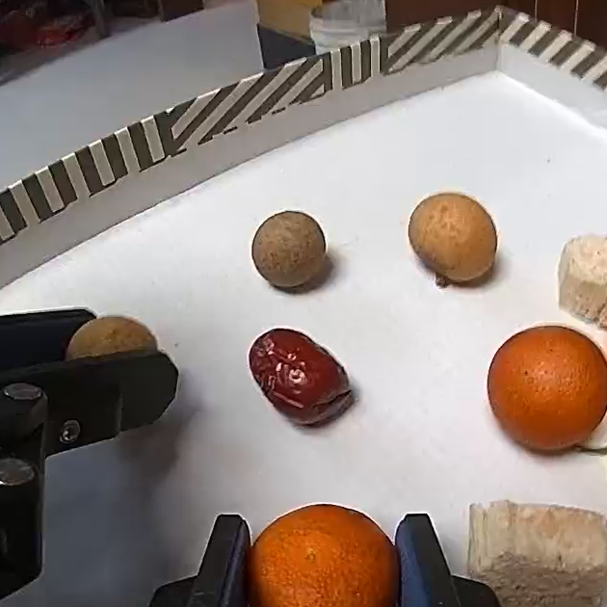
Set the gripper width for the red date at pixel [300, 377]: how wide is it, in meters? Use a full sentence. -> The width of the red date at pixel [300, 377] is 0.019 meters.
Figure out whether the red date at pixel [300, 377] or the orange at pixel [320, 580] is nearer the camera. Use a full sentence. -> In the depth comparison of the orange at pixel [320, 580] and the red date at pixel [300, 377], the closer one is the orange.
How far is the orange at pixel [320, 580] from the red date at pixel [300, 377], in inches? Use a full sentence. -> distance from the orange at pixel [320, 580] to the red date at pixel [300, 377] is roughly 2.2 inches
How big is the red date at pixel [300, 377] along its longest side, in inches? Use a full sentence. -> In the real world, the longest dimension of the red date at pixel [300, 377] is about 1.1 inches.
